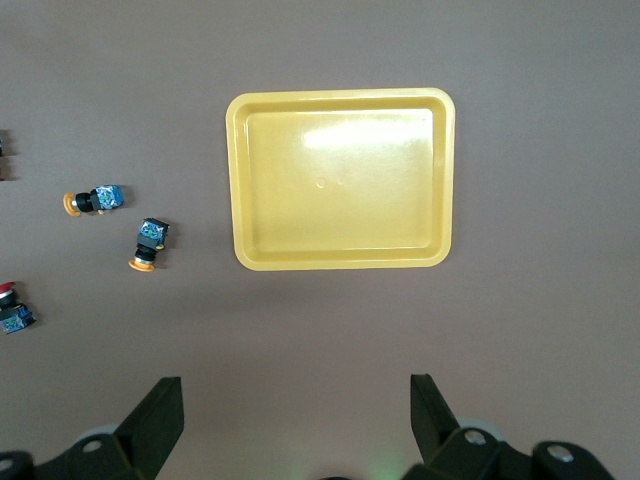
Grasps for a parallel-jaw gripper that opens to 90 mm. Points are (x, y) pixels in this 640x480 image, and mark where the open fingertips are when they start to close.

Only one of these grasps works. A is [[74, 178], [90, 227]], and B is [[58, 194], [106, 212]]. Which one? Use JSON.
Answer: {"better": "A", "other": "finger_hits_object"}

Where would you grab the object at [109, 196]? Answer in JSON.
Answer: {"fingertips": [[93, 183], [104, 216]]}

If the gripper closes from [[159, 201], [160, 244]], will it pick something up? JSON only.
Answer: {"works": false, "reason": "finger_hits_object"}

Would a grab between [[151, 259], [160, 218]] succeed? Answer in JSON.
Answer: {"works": false, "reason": "finger_hits_object"}

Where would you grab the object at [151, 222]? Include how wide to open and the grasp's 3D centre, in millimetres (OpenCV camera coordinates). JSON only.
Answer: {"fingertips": [[134, 234], [176, 243]], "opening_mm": 69, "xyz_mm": [-266, -4, 616]}

